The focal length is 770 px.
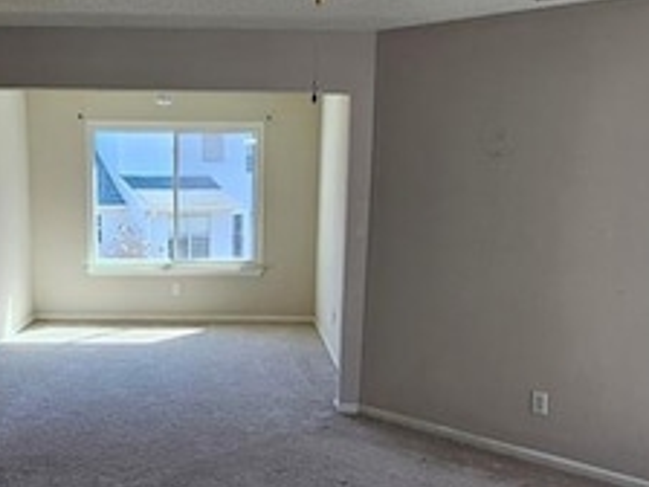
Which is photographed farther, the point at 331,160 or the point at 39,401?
the point at 331,160

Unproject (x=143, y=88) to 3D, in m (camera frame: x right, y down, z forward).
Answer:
(-1.11, -0.91, 4.66)

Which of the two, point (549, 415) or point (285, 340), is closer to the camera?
point (549, 415)

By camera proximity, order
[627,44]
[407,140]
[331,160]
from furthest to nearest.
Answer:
[331,160], [407,140], [627,44]

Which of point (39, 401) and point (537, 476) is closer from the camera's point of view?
point (537, 476)

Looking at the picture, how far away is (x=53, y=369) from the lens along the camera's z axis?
572 cm

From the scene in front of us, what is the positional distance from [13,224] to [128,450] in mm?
3586

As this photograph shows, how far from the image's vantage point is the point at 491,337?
439cm

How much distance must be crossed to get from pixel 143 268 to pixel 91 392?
2668 mm

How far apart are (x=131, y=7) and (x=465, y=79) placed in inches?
71.3

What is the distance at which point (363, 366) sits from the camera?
492 centimetres

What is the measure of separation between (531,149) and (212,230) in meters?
4.24

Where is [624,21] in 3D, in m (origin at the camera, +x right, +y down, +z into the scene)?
(1.36, -1.01, 3.91)

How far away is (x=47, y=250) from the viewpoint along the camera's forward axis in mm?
7531

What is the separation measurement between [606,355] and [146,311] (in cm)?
492

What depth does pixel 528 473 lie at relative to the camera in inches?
159

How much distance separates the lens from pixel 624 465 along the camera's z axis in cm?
394

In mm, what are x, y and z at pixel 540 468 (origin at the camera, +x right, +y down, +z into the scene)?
(1116, 1199, 4135)

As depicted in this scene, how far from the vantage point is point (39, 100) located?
7.31m

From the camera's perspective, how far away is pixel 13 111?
6.90 metres

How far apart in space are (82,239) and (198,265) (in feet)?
3.89

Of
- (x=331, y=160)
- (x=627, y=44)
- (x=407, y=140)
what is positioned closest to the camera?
(x=627, y=44)

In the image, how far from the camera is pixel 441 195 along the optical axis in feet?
14.9
